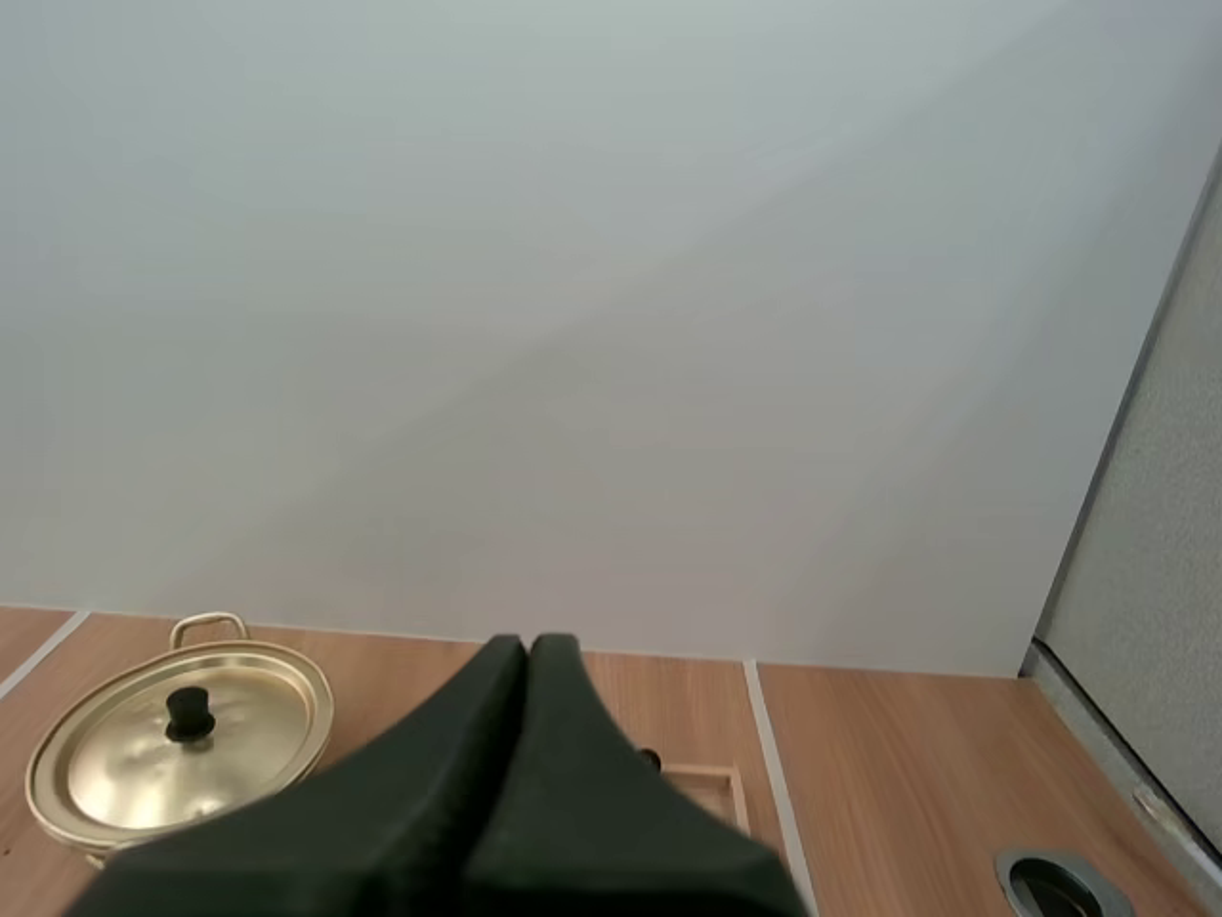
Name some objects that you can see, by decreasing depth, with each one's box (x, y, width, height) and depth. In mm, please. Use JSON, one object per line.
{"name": "wooden tray", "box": [663, 764, 87, 69], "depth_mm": 535}
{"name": "gold metal pot", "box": [27, 613, 307, 251], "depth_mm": 454}

